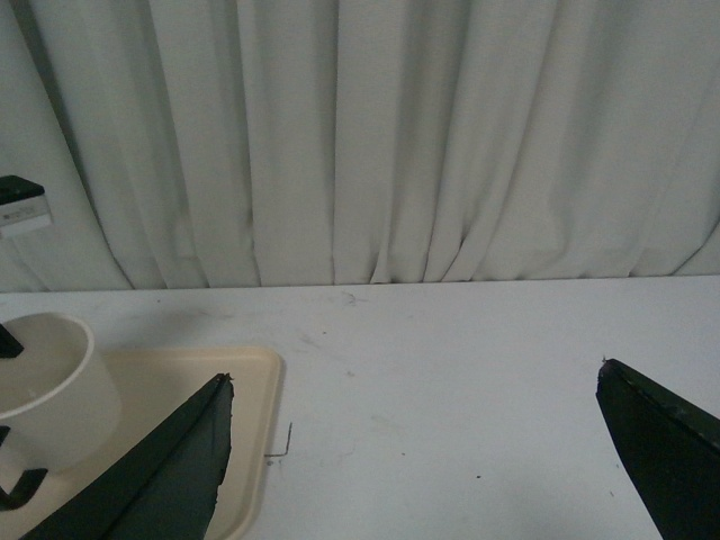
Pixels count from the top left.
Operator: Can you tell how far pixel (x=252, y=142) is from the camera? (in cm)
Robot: approx. 48.3 centimetres
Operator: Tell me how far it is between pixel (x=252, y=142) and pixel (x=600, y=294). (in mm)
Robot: approx. 496 millimetres
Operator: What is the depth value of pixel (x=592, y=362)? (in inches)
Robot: approx. 19.6 inches
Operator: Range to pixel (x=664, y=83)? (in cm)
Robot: approx. 47.2 centimetres
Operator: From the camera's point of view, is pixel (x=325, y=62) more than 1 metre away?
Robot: no
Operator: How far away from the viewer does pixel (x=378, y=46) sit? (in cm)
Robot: approx. 43.2 centimetres
